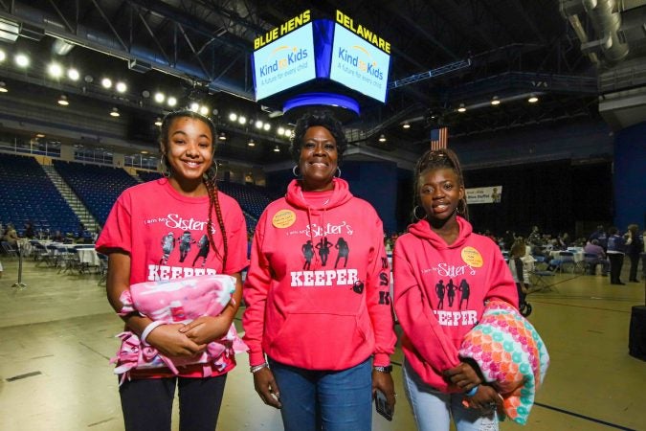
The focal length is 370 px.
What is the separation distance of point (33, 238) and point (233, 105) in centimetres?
998

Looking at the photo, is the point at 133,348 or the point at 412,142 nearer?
the point at 133,348

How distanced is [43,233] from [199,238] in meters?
15.2

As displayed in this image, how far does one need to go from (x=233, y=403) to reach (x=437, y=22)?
1167 cm

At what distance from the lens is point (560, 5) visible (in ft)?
21.1

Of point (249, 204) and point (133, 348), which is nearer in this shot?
point (133, 348)

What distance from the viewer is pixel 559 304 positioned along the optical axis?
6.26 m

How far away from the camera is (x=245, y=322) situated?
1370 millimetres

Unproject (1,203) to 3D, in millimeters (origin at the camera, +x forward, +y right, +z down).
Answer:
(13922, -12112, -451)

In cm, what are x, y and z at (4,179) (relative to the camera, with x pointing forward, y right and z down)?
(1506, -1299, -146)

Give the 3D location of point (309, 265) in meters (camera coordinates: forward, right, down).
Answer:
(1.32, -0.05, 0.18)

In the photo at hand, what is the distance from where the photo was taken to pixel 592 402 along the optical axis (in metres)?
2.62

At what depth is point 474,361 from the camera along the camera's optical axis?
125 centimetres

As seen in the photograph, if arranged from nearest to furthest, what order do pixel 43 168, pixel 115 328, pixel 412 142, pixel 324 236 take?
pixel 324 236, pixel 115 328, pixel 43 168, pixel 412 142

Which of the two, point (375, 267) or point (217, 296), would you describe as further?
point (375, 267)

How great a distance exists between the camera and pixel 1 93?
1477cm

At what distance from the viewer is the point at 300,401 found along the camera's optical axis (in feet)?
4.15

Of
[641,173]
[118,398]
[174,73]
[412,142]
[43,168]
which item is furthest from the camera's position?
[412,142]

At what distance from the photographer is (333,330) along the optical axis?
1252 mm

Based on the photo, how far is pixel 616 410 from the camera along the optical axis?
2523 millimetres

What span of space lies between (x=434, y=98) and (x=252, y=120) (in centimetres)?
887

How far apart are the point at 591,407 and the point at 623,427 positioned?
26cm

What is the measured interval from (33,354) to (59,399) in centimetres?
130
